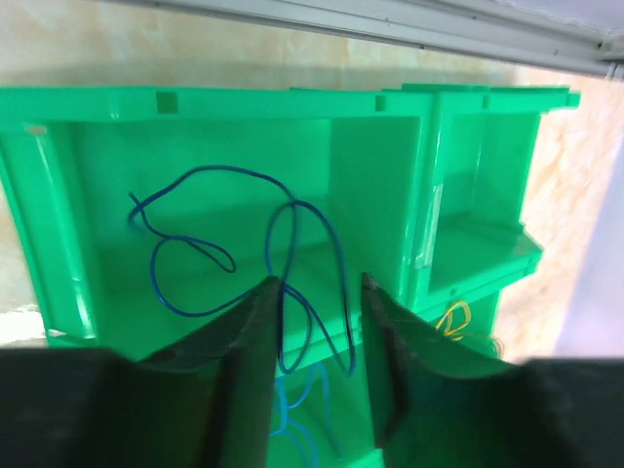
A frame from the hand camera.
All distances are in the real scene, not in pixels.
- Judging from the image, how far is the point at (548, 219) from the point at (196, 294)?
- About 411 mm, straight-line.
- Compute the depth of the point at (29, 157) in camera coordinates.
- Depth: 134 mm.
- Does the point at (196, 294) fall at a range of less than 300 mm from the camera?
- yes
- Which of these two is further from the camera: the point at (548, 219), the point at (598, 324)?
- The more distant is the point at (598, 324).
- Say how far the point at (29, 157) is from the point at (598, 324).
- Just about 677 mm.
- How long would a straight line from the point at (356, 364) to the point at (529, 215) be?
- Roughly 278 mm.
